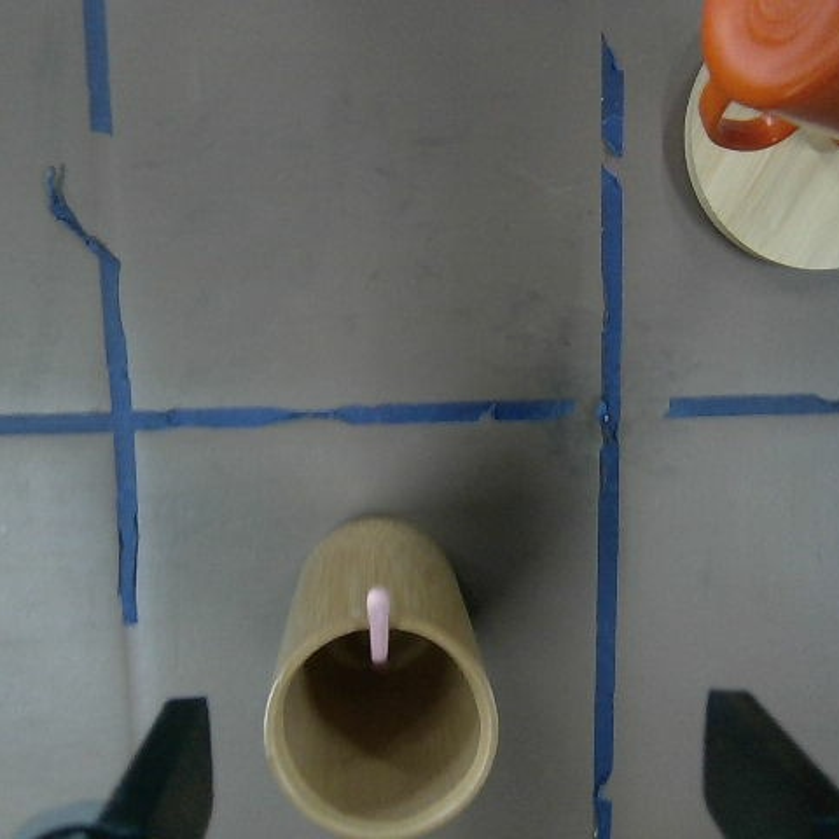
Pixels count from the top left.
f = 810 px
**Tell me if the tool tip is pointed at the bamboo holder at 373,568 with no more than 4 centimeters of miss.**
yes

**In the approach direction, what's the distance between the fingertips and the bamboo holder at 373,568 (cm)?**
Close to 16.1 centimeters.

